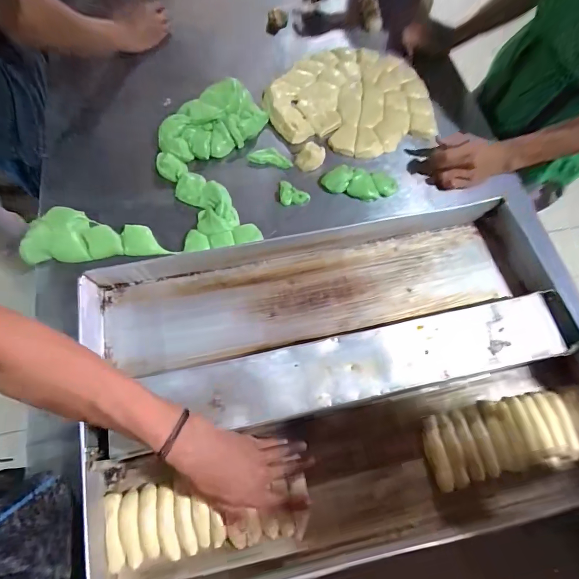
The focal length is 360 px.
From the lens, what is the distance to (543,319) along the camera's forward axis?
20.66 inches

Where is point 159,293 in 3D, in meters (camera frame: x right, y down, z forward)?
(-0.218, 0.007, 0.599)

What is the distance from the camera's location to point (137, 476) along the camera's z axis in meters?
0.495

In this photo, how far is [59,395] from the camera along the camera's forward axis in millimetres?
356

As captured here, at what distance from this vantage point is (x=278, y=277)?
23.94 inches

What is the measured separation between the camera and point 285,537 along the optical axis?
459mm

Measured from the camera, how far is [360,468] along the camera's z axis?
500 mm

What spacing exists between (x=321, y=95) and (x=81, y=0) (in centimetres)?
84.2

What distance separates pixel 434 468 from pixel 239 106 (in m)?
0.720

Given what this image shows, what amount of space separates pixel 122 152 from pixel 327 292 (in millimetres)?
575

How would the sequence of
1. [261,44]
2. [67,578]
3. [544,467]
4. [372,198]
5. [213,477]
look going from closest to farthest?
[213,477] < [67,578] < [544,467] < [372,198] < [261,44]

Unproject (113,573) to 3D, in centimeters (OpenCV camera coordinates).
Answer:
(-21.9, 35.3, 44.5)

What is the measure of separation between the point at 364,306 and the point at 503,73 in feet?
2.366

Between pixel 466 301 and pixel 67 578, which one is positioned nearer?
pixel 67 578

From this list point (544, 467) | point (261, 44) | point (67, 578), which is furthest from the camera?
point (261, 44)

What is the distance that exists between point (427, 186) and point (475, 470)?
0.504 m

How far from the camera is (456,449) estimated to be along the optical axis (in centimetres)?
48.6

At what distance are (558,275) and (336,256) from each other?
1.218 feet

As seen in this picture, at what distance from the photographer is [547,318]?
52.7 centimetres

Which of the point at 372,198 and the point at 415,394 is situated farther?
the point at 372,198

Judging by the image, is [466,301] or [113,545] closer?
[113,545]

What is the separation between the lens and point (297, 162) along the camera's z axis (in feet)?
2.259

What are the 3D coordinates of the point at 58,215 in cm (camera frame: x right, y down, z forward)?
(-40.0, -12.8, 62.0)
